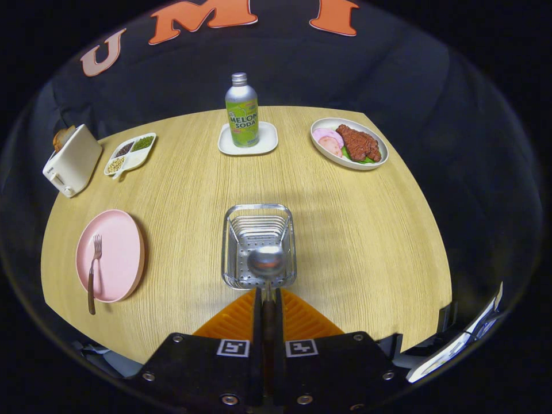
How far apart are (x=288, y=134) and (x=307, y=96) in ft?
0.971

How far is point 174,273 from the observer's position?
0.808 ft

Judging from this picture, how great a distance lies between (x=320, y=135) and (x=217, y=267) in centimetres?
38.3

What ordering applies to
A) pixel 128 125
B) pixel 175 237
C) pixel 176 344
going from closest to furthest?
pixel 176 344 < pixel 175 237 < pixel 128 125

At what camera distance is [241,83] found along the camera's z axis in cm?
26.3

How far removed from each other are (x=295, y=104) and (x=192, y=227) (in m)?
0.606

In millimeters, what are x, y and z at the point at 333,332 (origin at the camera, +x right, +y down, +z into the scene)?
(32, 75, 75)

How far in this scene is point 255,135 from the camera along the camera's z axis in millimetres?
380

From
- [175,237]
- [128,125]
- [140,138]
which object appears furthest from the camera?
[128,125]

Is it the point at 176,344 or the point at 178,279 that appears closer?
the point at 176,344

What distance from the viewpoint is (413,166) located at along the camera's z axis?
601 millimetres

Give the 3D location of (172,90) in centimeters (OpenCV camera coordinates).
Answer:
(-36.9, -49.7, 48.0)

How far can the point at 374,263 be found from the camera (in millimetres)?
262

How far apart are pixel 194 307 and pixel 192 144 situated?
1.365 feet

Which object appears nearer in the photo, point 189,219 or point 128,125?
point 189,219

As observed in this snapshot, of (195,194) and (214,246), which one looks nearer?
(214,246)

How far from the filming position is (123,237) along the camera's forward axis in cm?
26.3

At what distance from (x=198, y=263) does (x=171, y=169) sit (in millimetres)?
254

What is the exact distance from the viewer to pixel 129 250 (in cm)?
25.1

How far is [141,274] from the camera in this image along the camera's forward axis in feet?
0.741

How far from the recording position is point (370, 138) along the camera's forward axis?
386mm

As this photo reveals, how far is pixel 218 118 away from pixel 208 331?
1.942 feet

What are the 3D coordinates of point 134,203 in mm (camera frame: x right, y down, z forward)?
(-298, -11, 316)
